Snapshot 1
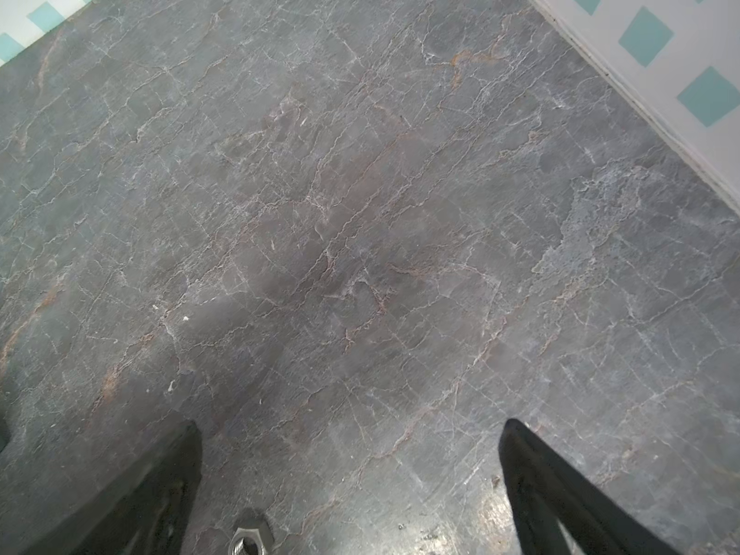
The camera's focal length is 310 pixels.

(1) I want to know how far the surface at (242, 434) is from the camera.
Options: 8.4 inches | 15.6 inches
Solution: 8.4 inches
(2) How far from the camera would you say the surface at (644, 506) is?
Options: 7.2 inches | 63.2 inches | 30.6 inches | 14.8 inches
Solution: 7.2 inches
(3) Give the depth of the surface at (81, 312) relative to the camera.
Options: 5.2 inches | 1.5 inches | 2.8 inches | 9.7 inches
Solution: 9.7 inches
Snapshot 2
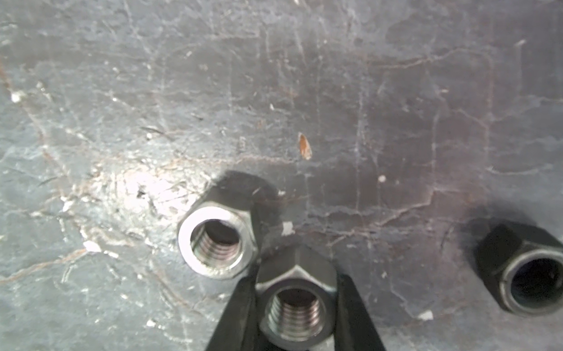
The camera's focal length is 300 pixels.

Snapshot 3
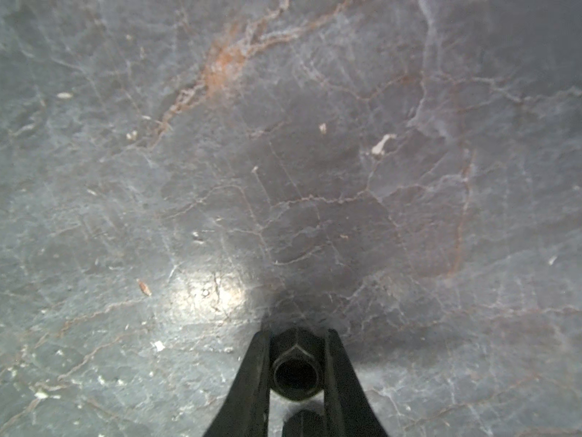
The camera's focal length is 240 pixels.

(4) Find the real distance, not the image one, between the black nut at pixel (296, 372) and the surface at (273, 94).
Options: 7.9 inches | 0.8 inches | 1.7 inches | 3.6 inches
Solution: 3.6 inches
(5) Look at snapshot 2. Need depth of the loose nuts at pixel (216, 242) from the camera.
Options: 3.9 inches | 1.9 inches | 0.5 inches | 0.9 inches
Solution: 3.9 inches
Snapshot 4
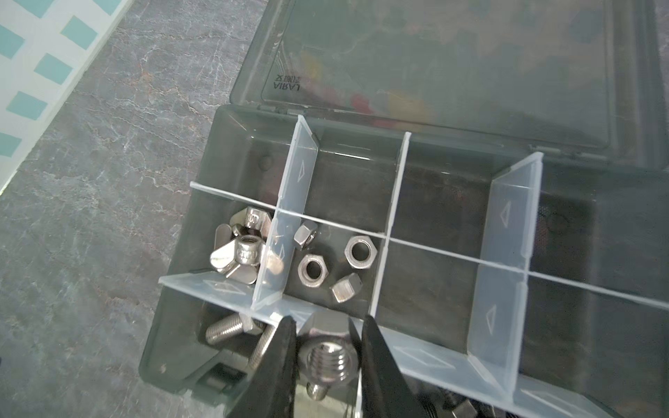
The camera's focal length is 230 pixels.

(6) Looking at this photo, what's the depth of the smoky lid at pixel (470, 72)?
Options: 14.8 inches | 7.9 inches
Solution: 7.9 inches
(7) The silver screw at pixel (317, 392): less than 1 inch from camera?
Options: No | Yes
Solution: No
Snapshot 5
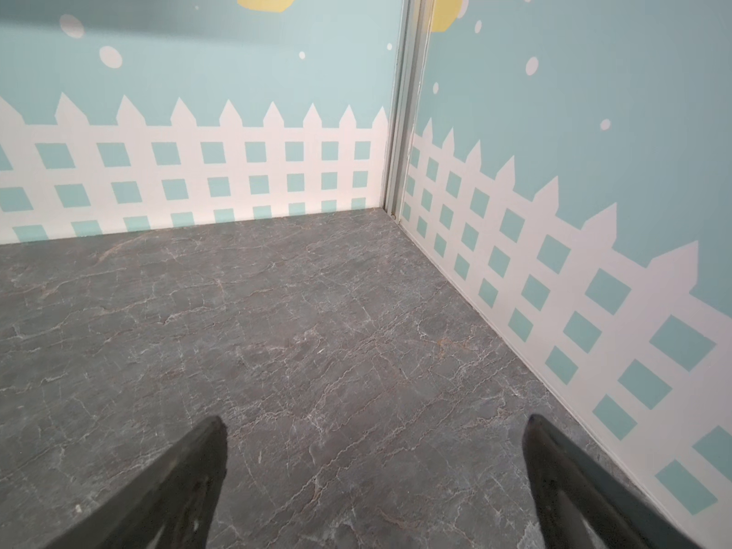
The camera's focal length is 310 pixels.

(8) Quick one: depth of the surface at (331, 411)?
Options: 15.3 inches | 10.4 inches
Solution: 10.4 inches
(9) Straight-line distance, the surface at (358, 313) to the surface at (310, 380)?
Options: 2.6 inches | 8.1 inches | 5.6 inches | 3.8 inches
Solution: 3.8 inches
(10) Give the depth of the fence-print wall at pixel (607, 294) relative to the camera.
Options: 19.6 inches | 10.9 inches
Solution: 10.9 inches
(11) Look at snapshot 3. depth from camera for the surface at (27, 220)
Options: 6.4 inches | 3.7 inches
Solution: 3.7 inches
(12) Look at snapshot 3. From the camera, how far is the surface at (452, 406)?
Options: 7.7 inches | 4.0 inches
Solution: 4.0 inches
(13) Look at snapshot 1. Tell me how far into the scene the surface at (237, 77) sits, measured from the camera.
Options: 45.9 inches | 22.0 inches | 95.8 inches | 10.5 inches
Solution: 10.5 inches
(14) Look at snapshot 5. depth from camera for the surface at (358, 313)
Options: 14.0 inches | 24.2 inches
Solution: 14.0 inches
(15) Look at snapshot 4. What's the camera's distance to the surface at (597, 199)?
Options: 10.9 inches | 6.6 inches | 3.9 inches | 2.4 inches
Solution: 6.6 inches
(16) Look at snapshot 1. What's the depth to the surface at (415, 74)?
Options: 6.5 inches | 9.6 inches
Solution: 9.6 inches
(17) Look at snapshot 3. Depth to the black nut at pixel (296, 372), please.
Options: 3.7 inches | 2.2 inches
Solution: 3.7 inches
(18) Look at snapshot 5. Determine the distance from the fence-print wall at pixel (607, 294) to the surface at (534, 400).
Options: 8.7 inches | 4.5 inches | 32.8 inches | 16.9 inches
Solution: 4.5 inches
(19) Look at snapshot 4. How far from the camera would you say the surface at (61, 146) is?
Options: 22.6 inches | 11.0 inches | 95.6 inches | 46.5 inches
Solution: 11.0 inches
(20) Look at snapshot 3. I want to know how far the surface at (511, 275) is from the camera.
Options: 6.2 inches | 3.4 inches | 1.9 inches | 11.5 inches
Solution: 3.4 inches
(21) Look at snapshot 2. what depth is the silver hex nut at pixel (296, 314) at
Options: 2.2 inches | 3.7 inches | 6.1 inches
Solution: 3.7 inches
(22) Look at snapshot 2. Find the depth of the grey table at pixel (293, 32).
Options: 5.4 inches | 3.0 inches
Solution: 3.0 inches
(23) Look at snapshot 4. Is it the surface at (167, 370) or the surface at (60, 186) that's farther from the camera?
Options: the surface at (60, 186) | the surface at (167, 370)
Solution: the surface at (60, 186)
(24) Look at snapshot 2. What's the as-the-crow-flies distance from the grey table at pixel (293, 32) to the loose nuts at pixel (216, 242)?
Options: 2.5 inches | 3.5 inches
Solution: 2.5 inches
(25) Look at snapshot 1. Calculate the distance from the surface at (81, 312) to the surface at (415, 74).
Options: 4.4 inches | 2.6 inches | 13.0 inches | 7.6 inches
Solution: 13.0 inches
